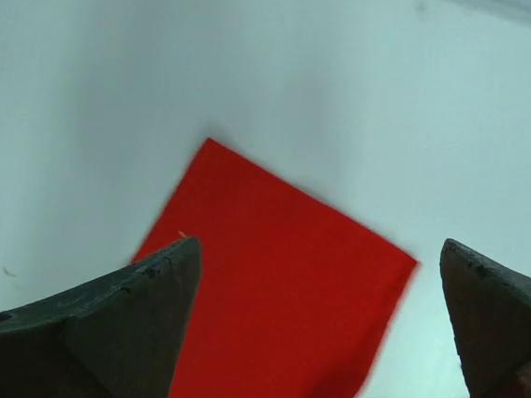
Is the red cloth at (305, 276) positioned less than 0.05 meters from the arm's fingertips? (Y/N)
N
